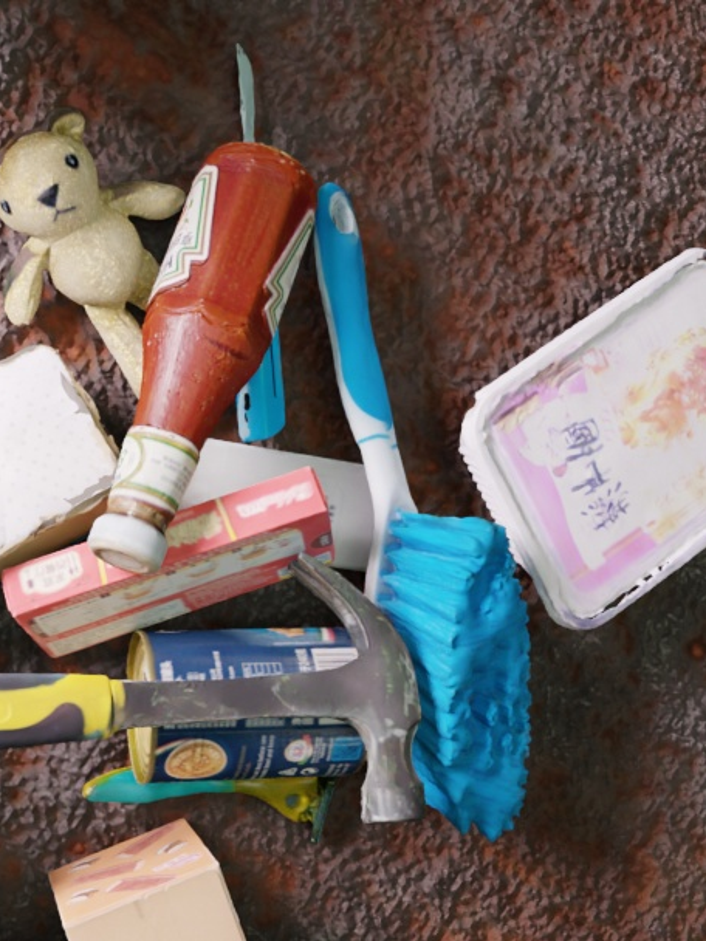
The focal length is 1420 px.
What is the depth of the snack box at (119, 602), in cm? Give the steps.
Edges: (14, 619), (329, 512)
Physical span across the line of sight ~ 15.9 cm
Span in pixels = sqrt((329 - 14)**2 + (619 - 512)**2) = 333 px
Distance = focal length * physical span / span in pixels = 1420 * 15.9 / 333 = 67.8 cm
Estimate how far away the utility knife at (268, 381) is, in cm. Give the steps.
Edges: (235, 44), (265, 442)
Physical span across the line of sight ~ 20.1 cm
Span in pixels = sqrt((265 - 235)**2 + (442 - 44)**2) = 399 px
Distance = focal length * physical span / span in pixels = 1420 * 20.1 / 399 = 71.5 cm
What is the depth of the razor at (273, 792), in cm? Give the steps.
Edges: (91, 779), (325, 819)
Physical span across the line of sight ~ 12.1 cm
Span in pixels = sqrt((325 - 91)**2 + (819 - 779)**2) = 237 px
Distance = focal length * physical span / span in pixels = 1420 * 12.1 / 237 = 72.5 cm
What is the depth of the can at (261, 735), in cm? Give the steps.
Edges: (128, 749), (362, 741)
Physical span across the line of sight ~ 11.6 cm
Span in pixels = sqrt((362 - 128)**2 + (749 - 741)**2) = 234 px
Distance = focal length * physical span / span in pixels = 1420 * 11.6 / 234 = 70.4 cm
